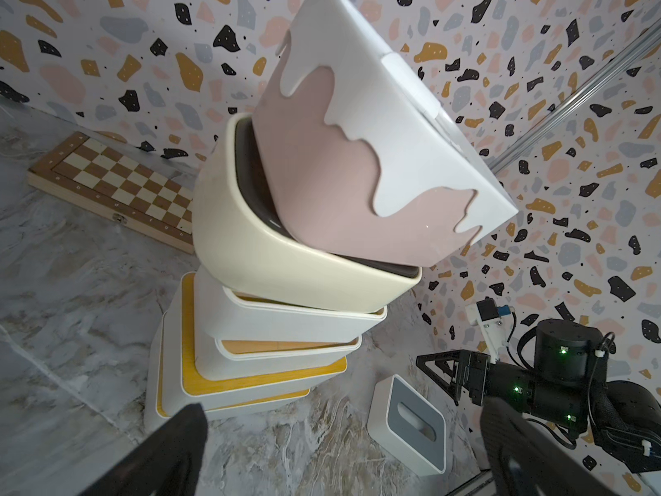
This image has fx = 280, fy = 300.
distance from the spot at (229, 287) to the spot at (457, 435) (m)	0.81
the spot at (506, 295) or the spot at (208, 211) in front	spot at (208, 211)
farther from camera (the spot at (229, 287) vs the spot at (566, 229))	spot at (566, 229)
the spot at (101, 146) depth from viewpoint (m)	0.53
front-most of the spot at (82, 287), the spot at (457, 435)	spot at (82, 287)
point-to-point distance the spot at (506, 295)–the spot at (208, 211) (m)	0.89
